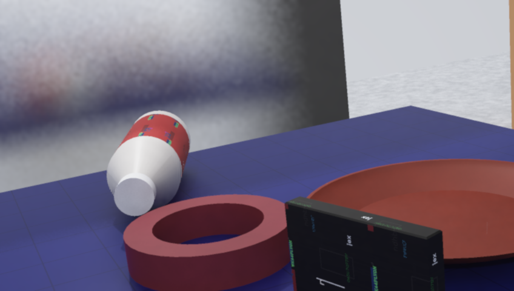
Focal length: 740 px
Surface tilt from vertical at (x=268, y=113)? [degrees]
about 0 deg
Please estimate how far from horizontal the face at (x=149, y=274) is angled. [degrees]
about 90 deg
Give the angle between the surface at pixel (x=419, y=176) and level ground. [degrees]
about 27 deg
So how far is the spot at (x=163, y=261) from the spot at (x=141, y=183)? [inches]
about 4.4 in
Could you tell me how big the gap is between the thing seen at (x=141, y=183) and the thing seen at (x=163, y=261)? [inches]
about 0.5 in
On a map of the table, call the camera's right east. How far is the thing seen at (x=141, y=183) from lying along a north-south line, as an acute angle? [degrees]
about 1 deg
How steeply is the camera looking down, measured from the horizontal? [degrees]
about 14 deg
